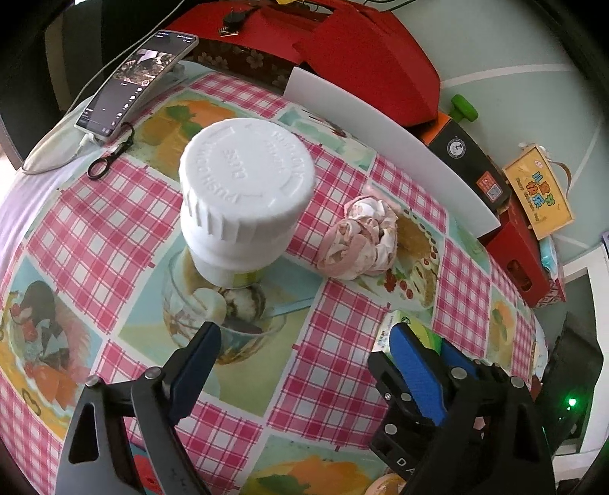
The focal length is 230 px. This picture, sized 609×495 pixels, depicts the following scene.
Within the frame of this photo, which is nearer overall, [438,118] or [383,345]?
[383,345]

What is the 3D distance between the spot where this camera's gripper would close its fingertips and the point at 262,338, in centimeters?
3.9

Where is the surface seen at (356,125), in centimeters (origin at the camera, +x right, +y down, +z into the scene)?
(7.3, -18.8, 27.7)

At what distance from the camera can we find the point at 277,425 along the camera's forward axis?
13.1 cm

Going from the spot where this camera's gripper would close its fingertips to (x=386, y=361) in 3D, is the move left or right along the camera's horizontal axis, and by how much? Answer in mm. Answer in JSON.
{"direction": "right", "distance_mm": 56}

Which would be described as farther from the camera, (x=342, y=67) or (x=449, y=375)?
(x=342, y=67)

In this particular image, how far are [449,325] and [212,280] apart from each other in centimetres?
23.4

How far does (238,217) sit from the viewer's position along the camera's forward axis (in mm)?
68

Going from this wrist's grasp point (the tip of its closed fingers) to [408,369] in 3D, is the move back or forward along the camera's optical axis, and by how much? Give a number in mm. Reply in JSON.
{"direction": "back", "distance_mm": 43}

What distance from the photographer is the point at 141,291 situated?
131 mm

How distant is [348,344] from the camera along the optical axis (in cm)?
17.0

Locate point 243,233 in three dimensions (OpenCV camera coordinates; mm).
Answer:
(-20, -9, 75)

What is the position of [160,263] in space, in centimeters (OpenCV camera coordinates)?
(-10.1, 0.1, 14.3)

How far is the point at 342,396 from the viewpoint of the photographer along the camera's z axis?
0.504 feet

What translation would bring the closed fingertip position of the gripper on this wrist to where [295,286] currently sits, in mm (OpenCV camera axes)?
(-6, -17, 42)

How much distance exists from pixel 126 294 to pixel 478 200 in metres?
0.437

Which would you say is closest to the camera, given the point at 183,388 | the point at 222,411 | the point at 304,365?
the point at 183,388

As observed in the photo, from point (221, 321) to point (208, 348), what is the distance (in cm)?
5.9

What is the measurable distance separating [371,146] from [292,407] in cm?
32.2

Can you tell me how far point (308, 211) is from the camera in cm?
19.6

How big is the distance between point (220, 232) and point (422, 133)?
324 mm

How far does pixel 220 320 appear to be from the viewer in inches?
5.80

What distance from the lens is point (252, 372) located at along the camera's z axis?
14.1 centimetres

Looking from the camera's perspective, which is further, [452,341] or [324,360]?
[452,341]

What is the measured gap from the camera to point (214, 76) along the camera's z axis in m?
0.216

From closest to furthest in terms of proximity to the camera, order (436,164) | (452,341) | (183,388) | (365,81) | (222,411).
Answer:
(183,388)
(222,411)
(452,341)
(365,81)
(436,164)

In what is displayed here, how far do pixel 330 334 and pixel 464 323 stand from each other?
17.8cm
